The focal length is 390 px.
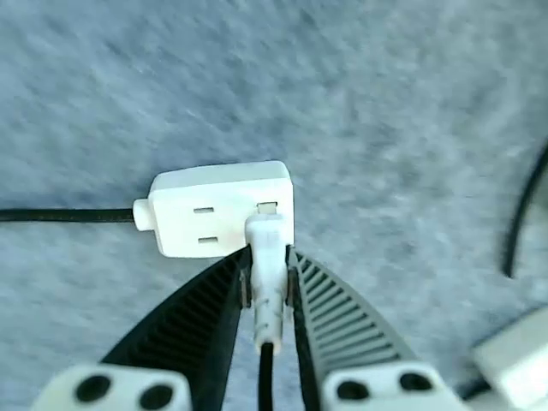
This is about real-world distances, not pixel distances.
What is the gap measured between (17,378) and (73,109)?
0.147 m

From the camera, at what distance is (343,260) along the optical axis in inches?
7.50

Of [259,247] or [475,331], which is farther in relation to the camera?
[475,331]

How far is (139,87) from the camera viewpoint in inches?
5.83

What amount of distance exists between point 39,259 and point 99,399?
0.124 meters

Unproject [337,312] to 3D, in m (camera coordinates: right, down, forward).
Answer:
(0.016, 0.027, 0.099)

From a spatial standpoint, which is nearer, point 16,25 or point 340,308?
point 340,308

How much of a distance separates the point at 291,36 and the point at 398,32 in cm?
4.1

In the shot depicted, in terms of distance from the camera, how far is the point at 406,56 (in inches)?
6.01

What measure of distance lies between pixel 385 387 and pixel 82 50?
0.145 metres

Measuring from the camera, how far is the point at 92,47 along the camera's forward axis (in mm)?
141

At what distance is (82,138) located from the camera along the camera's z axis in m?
0.154

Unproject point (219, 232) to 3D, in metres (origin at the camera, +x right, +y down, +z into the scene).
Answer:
(-0.023, 0.011, 0.159)

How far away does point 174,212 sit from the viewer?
153mm

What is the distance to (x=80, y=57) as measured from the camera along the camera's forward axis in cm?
14.2

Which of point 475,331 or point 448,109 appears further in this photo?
point 475,331

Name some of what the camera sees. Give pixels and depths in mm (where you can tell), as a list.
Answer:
- socket (197, 210): 155 mm
- plug (267, 229)

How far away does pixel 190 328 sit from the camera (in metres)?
0.094
